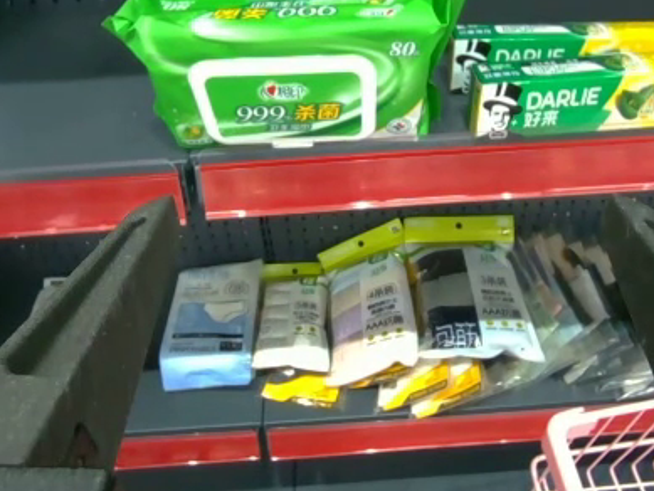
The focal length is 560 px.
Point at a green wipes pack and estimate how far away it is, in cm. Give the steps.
Location: (288, 56)
Endpoints: (148, 70), (443, 51)
Span in the image = √((443 - 148)² + (70 - 51)²) = 296 px
Physical span ≈ 18.0 cm
Distance from the camera = focal length × physical span / span in the image = 560 × 18.0 / 296 = 34.1 cm
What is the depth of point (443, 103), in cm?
43.3
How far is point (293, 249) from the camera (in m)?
0.84
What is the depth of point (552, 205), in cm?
82.6
